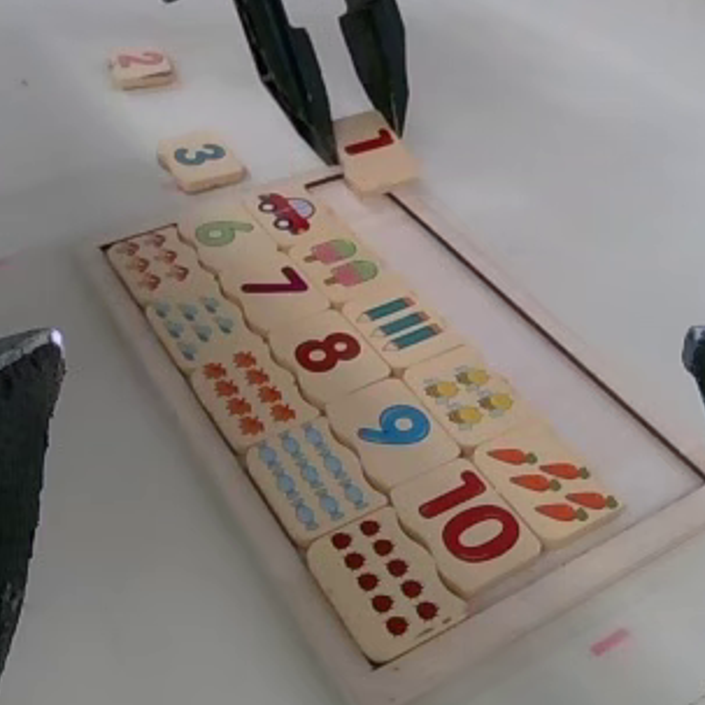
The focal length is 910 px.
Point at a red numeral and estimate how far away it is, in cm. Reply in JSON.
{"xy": [338, 347], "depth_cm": 28.5}
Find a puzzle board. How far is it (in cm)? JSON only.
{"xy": [627, 494], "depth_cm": 24.5}
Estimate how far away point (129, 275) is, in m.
0.313
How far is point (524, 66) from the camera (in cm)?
44.5
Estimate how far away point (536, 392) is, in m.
0.274
